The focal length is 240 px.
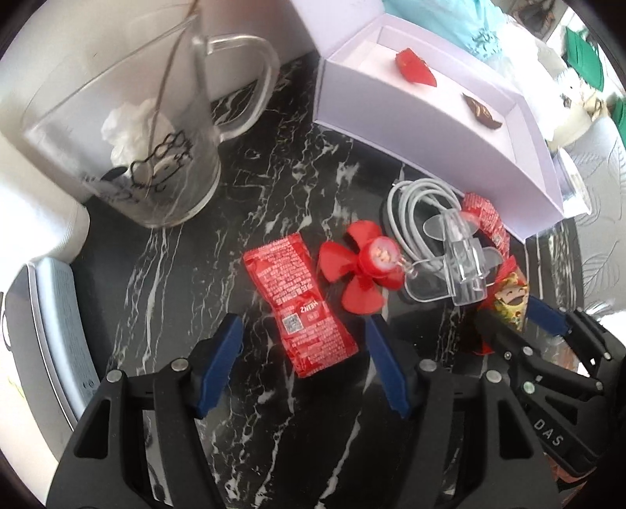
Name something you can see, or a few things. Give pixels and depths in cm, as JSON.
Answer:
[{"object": "ketchup packet", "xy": [299, 303], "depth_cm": 12.1}]

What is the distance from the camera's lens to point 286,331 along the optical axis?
116mm

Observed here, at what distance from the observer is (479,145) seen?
11.9 cm

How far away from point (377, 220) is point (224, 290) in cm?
10.2

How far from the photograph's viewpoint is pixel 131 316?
0.366ft

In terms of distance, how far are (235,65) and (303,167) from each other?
12.0 cm

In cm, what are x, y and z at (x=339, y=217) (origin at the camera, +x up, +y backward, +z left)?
(2.3, -14.6, -1.8)

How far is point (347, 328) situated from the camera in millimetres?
125

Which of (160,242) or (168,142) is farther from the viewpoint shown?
(160,242)

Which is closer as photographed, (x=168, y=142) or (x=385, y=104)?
(x=168, y=142)

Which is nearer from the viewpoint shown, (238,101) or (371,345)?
(371,345)

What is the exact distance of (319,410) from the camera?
4.34 inches

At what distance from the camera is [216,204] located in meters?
0.139

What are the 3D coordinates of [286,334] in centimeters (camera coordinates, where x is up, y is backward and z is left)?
(-4.0, -11.6, 1.2)

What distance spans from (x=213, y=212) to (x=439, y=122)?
0.156 m

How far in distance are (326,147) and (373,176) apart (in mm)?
40

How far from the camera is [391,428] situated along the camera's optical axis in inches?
4.33

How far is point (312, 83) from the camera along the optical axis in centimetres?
18.7
